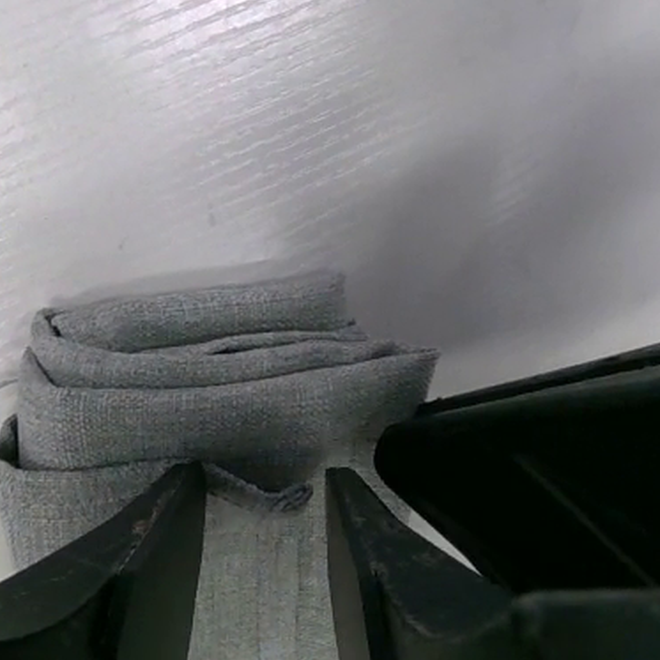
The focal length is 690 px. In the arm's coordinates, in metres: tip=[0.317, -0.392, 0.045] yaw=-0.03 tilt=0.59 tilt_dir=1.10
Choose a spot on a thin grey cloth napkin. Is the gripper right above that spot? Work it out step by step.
Thin grey cloth napkin: at (252, 379)
Spot straight below the gripper: (255, 464)
Gap right in the picture ≈ -0.001 m
Gap up in the picture ≈ 0.020 m
Picture right, in the arm's axes = (cos(yaw), sin(yaw)) = (cos(-0.03), sin(-0.03)) = (1.000, -0.030)
Picture up, in the arm's axes = (-sin(yaw), cos(yaw)) = (0.030, 1.000)
Move = gap right × picture right + gap up × picture up = -0.001 × (1.000, -0.030) + 0.020 × (0.030, 1.000) = (0.000, 0.020) m
Target = tip + move = (0.317, -0.392) + (0.000, 0.020) = (0.317, -0.372) m
Distance to move = √(0.000² + 0.020²) = 0.02000 m
Lined up (within 0.02 m)? 0.02000 ≥ 0.02, so no
